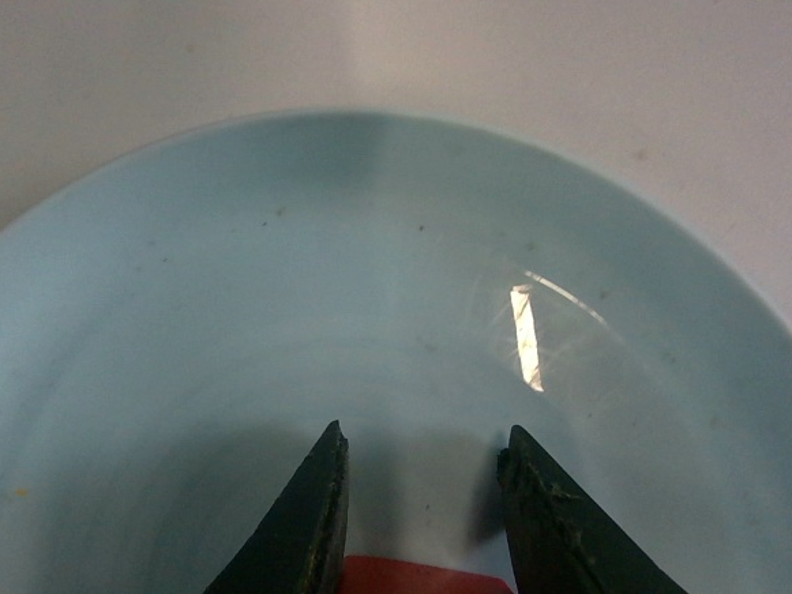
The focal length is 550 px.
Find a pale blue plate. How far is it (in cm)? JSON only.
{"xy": [202, 323], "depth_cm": 11.3}
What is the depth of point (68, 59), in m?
0.138
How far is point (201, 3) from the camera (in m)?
0.140
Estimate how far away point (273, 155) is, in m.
0.108
